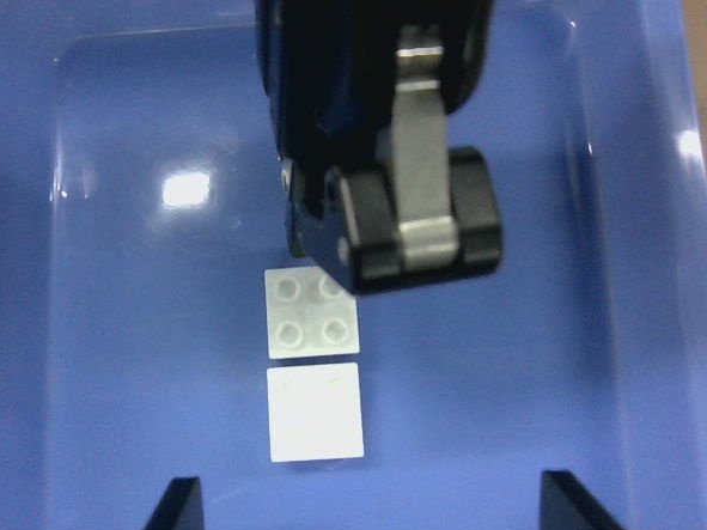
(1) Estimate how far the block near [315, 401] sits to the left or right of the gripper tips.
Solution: 1.6 centimetres to the left
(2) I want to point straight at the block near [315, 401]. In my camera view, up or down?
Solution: up
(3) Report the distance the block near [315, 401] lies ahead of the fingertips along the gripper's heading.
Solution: 3.4 centimetres
